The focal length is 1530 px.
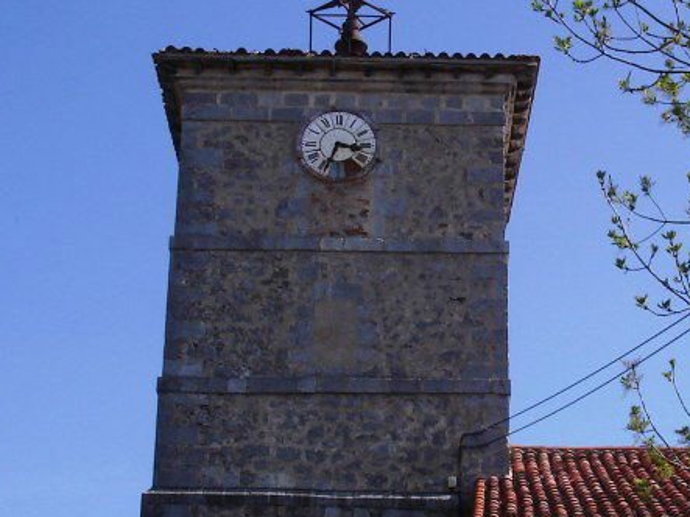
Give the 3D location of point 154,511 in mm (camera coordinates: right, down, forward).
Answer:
(-2262, 3034, 18494)

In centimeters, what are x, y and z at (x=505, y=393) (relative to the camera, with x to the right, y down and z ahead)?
(202, 171, 1918)

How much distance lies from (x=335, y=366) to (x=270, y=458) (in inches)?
56.4

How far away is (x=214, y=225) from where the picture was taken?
20.1m

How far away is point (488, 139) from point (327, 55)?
2392mm

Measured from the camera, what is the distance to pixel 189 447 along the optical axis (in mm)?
18971

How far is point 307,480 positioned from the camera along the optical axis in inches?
741

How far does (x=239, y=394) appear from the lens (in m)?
19.2

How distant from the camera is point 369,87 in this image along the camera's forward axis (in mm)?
20619

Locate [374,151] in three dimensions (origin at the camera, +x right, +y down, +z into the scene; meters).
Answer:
(0.40, -1.41, 20.39)

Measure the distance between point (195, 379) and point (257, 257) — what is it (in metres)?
1.78

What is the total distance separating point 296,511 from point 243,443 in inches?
44.1

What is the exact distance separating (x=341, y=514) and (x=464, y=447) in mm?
1739

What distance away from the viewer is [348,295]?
19.7m

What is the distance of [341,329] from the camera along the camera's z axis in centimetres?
1955

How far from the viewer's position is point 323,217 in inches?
792

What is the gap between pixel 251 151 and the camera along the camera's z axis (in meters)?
20.4

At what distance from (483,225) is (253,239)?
301 centimetres
